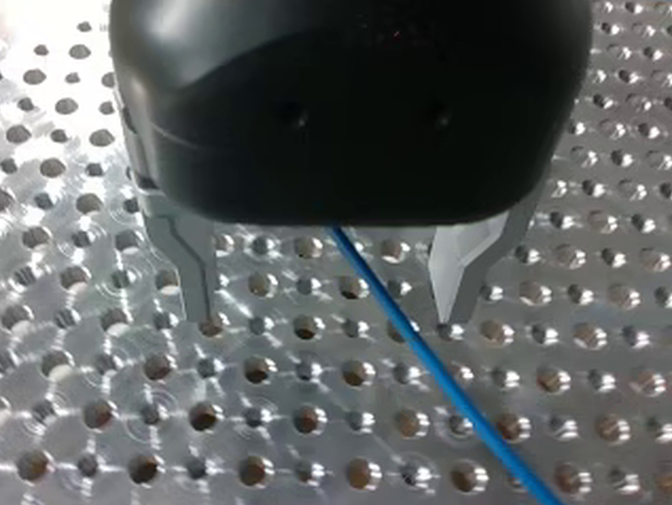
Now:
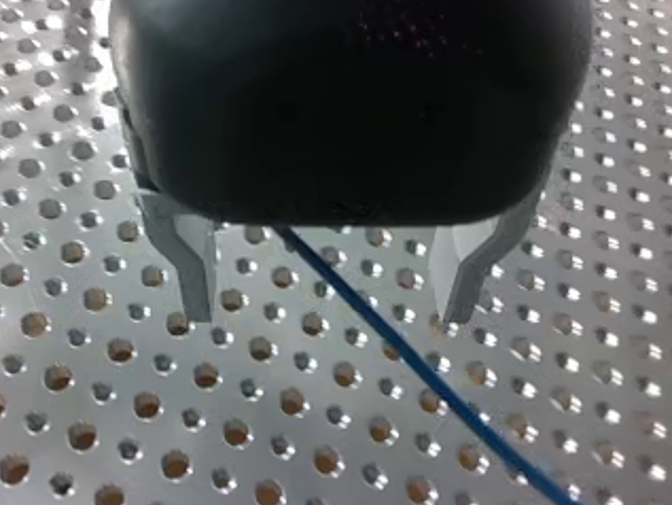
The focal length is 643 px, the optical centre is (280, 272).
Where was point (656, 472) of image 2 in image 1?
out of view
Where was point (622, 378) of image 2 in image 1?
out of view
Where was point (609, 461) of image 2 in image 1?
out of view
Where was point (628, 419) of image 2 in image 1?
out of view
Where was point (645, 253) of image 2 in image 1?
out of view
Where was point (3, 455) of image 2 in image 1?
out of view
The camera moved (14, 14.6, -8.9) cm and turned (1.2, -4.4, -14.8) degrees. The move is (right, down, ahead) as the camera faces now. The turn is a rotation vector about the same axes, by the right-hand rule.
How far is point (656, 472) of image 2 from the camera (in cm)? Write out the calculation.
Same point in image 1: out of view, so can't triangulate
Depth by eye ≈ 20.2 cm
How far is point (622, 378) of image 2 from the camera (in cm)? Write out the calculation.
Same point in image 1: out of view, so can't triangulate
Depth by eye ≈ 21.8 cm
